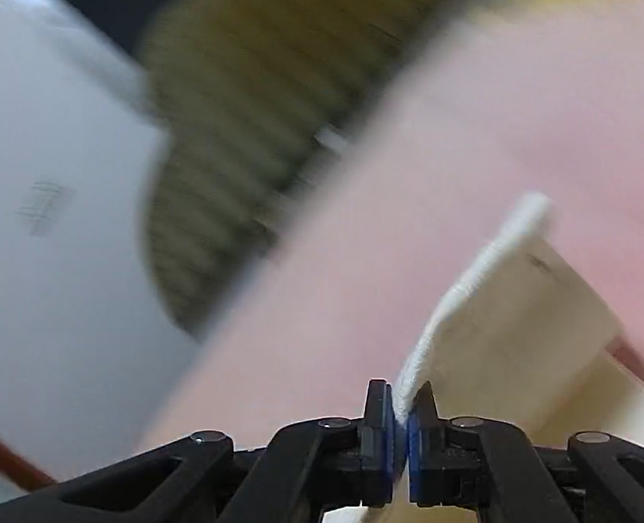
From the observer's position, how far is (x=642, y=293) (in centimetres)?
15.3

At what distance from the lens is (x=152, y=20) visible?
1.527 metres

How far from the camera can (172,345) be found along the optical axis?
1664 mm

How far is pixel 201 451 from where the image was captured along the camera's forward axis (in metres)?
0.083

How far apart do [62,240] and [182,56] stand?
25.21 inches

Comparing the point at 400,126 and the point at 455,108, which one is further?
the point at 400,126

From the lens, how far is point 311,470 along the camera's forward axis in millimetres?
81

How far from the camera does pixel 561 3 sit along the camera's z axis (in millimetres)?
408

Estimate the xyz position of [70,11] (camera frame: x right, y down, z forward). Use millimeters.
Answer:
(-788, -747, 1506)

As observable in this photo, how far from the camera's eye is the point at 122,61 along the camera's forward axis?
5.012 feet

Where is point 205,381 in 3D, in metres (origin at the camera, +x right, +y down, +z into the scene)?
(-0.132, 0.132, 0.620)

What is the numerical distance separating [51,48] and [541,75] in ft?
5.221

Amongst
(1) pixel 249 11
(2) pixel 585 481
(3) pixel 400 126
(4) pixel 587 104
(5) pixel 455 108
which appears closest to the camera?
(2) pixel 585 481

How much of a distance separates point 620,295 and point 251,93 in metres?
1.432

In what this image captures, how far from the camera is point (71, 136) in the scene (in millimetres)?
1541

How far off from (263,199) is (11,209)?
79.8 centimetres

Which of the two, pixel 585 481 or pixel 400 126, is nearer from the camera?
pixel 585 481

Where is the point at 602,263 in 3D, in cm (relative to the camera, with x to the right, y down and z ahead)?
(9.4, 0.1, 17.7)

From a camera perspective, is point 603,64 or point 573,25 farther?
point 573,25

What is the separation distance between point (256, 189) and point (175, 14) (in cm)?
54.5

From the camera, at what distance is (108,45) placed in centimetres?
152.8

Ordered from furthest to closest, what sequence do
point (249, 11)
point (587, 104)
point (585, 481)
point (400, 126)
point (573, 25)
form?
point (249, 11), point (400, 126), point (573, 25), point (587, 104), point (585, 481)

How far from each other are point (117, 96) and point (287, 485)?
165.2cm
